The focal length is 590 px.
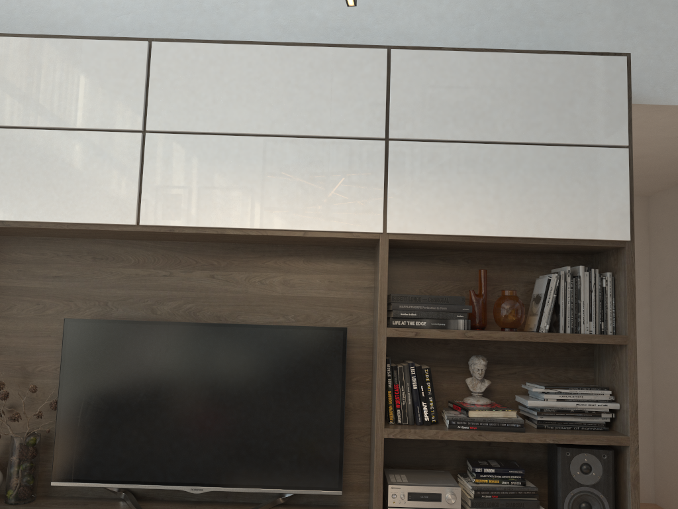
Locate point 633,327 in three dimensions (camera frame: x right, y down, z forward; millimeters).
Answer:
(1179, 290, 2351)

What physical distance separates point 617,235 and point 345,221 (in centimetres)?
110

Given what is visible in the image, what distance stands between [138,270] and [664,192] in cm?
393

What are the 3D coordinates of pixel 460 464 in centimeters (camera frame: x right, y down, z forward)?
(54, 93, 260)

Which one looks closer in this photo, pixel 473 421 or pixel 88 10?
pixel 473 421

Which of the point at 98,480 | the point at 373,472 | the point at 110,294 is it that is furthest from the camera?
the point at 110,294

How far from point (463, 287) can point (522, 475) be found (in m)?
0.82

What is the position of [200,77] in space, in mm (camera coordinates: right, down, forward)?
(-573, -733, 2438)

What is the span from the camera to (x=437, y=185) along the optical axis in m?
2.39

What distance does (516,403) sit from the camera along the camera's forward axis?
2627mm

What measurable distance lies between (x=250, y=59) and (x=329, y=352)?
1278 mm

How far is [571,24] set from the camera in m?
2.83

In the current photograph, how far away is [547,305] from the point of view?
2.46 m

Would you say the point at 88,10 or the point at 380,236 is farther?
the point at 88,10

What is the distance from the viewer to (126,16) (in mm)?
2825

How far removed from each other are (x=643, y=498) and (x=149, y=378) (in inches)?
157

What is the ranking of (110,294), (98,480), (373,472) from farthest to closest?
(110,294), (98,480), (373,472)

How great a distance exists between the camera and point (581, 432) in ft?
7.74

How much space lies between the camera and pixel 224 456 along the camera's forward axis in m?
2.47

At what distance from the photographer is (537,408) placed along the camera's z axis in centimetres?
244

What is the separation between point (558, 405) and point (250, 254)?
1.47 meters

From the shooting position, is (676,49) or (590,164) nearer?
(590,164)

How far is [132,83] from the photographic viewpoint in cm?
243
